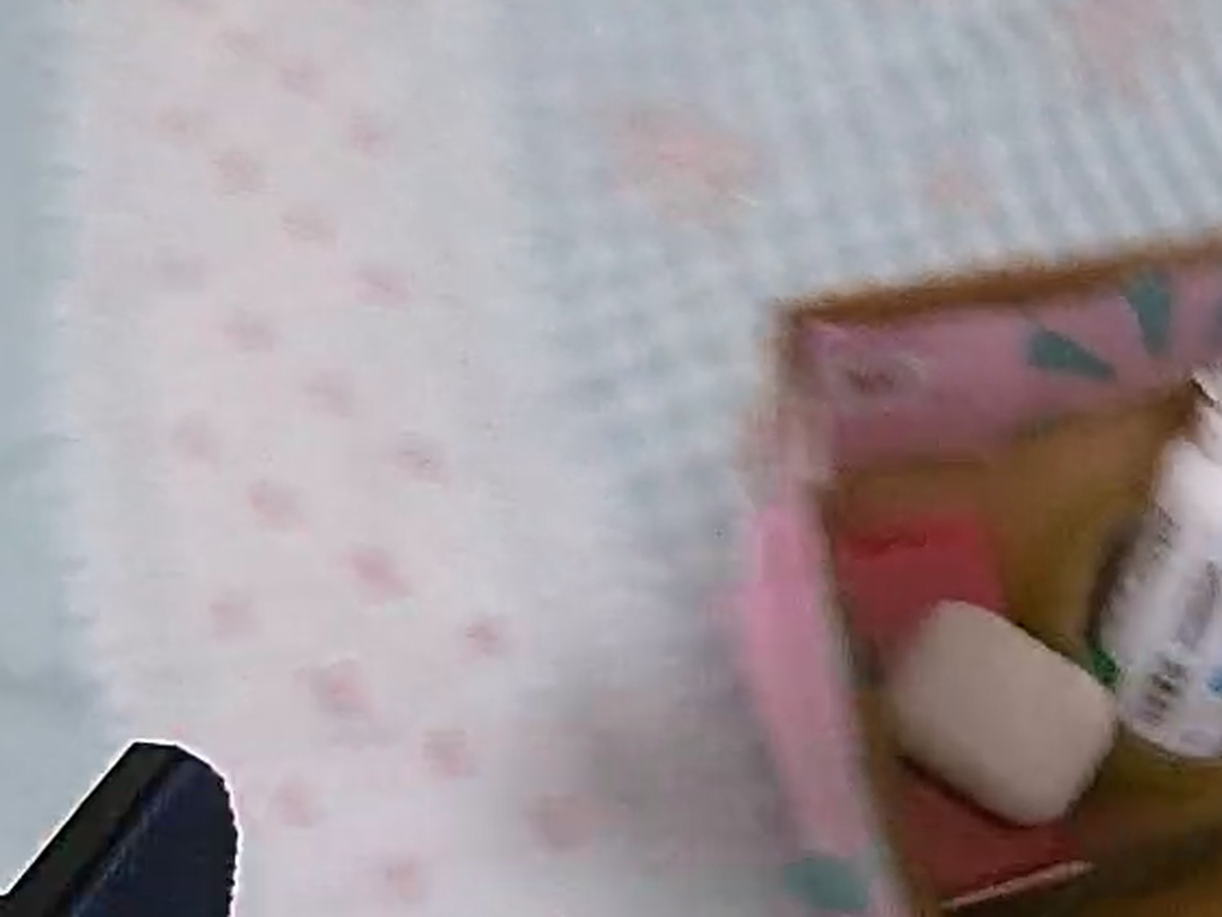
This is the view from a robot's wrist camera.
Query: Stitching this image onto the right end of a panorama, would the red box at 926,563 sit nearer the stitch line than the far edge?
Result: no
Query: After a pan to centre the white pill bottle at 1216,582 that goes twice as far as needed, on which side of centre does the white pill bottle at 1216,582 end up, right or left?
Result: left
